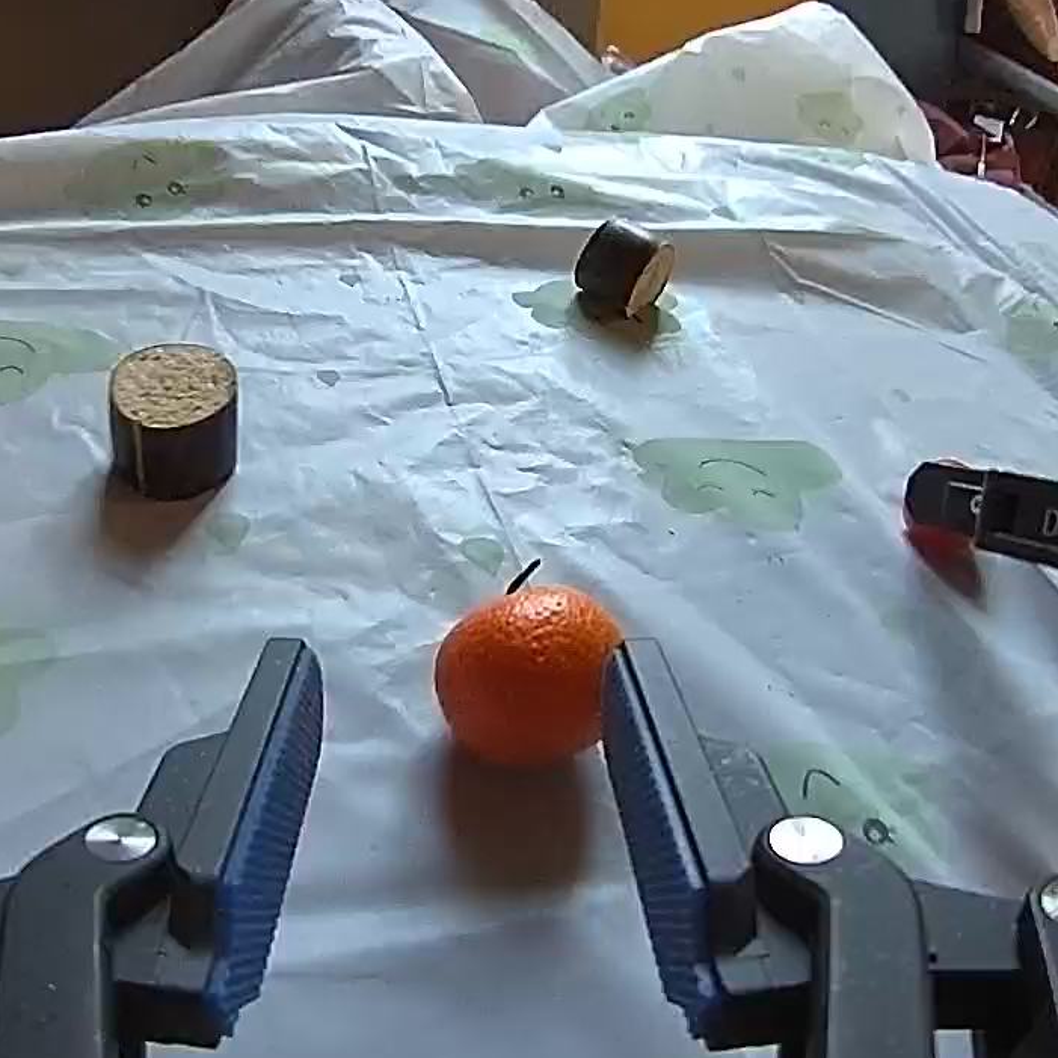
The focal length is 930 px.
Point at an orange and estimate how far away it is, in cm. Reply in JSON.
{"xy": [525, 660], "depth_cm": 16.8}
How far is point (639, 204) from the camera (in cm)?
41.2
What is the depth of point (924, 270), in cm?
41.6
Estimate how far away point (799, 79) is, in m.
0.68
